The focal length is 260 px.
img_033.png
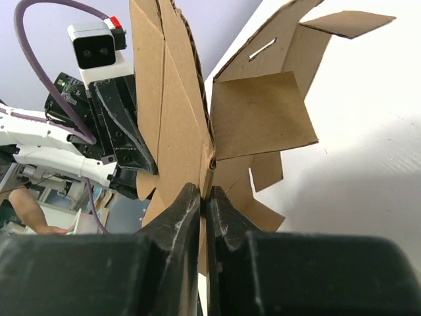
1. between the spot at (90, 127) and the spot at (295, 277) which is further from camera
the spot at (90, 127)
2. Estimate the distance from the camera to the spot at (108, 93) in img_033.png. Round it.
approx. 27 cm
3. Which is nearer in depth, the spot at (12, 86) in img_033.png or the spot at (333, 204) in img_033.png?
the spot at (333, 204) in img_033.png
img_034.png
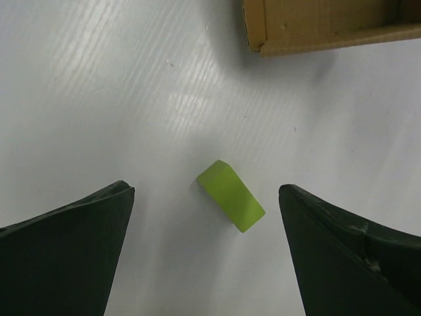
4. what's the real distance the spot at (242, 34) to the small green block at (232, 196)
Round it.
approx. 12 cm
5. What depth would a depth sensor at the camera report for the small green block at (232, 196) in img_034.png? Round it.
approx. 19 cm
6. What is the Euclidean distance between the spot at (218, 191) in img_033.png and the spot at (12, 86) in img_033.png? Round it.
approx. 83 cm
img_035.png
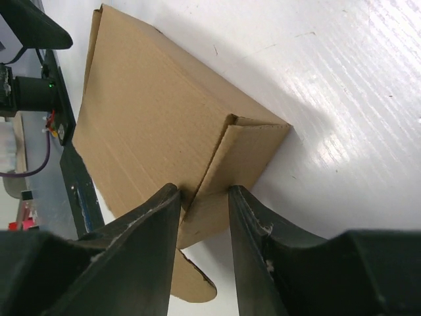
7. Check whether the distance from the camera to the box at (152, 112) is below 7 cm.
no
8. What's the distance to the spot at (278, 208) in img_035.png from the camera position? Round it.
approx. 16 cm
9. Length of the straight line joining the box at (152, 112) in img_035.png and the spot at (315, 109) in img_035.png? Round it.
approx. 10 cm
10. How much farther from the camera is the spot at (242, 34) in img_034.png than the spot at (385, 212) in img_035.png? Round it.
8 cm
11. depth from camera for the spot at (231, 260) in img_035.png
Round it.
approx. 20 cm
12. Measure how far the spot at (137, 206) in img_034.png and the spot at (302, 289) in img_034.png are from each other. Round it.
approx. 13 cm
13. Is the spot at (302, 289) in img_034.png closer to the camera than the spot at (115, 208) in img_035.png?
yes
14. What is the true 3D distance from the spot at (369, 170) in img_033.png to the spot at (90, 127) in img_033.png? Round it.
approx. 37 cm
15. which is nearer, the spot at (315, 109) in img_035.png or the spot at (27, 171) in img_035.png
the spot at (315, 109) in img_035.png
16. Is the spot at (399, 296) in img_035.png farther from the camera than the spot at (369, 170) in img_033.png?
no
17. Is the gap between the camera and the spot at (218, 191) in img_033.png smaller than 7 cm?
no
